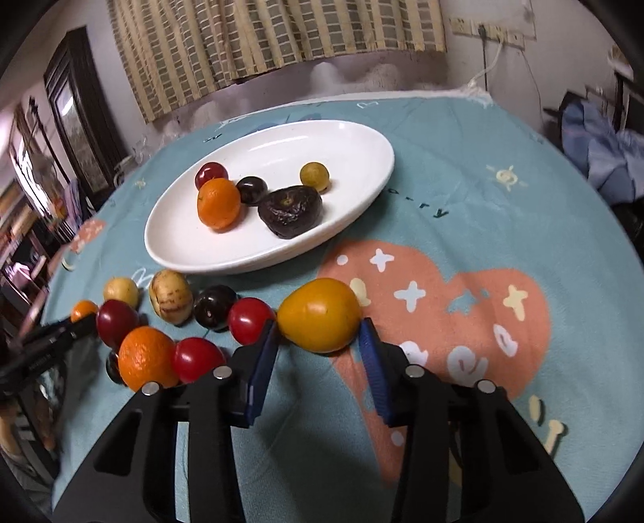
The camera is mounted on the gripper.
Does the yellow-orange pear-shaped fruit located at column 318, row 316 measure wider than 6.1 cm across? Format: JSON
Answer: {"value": false}
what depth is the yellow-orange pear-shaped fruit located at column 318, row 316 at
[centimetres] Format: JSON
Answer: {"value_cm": 10.9}
